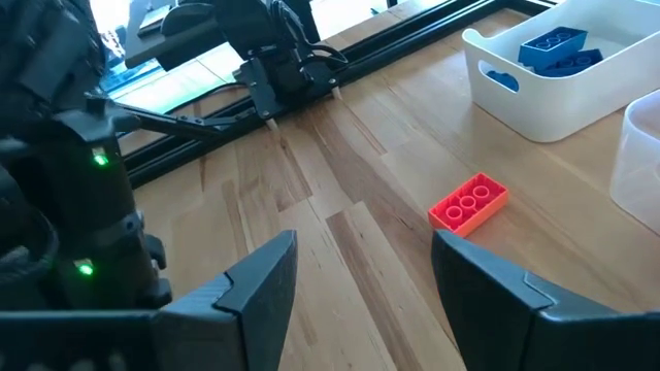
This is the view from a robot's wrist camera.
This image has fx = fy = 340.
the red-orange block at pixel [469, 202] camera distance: 29.6 centimeters
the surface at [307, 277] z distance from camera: 31.1 centimeters
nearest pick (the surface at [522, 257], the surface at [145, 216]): the surface at [522, 257]
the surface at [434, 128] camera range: 39.7 centimeters
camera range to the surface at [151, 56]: 73.1 centimeters
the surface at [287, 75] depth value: 47.3 centimeters
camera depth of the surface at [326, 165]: 40.8 centimeters
